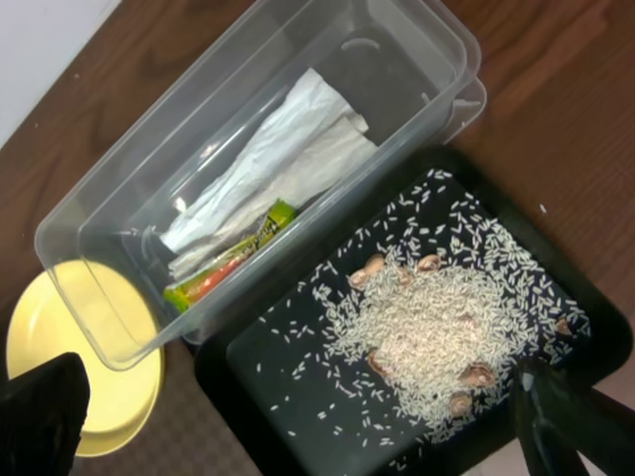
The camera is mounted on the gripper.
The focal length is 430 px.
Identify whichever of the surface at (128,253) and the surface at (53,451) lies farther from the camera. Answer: surface at (128,253)
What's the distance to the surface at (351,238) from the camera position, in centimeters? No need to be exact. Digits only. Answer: 35
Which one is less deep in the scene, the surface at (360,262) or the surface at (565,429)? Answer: surface at (565,429)
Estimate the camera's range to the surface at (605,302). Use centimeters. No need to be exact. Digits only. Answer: 30
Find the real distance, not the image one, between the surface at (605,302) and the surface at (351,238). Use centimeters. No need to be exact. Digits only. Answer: 18
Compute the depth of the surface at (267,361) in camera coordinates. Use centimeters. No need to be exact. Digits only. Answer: 37
